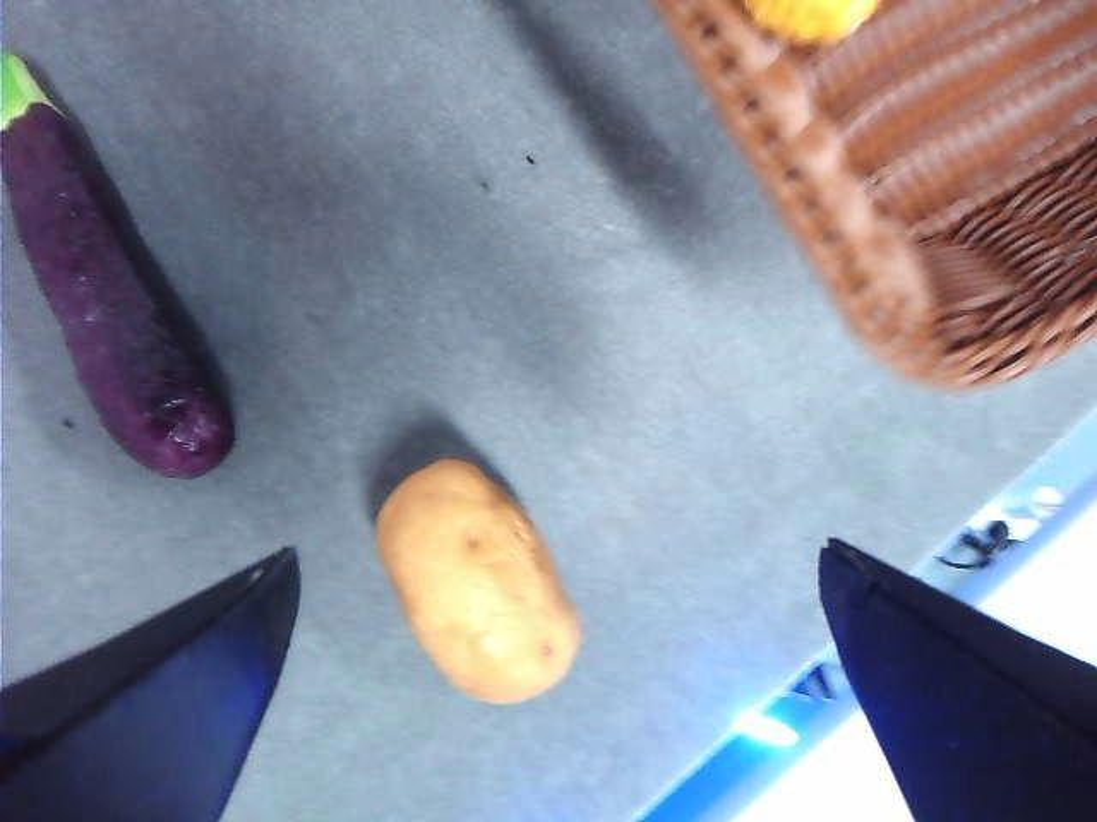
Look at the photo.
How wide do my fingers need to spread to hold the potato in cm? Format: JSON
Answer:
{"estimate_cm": 5.4}
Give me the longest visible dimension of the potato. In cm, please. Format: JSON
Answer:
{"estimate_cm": 8.9}
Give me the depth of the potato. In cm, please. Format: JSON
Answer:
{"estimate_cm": 26.1}
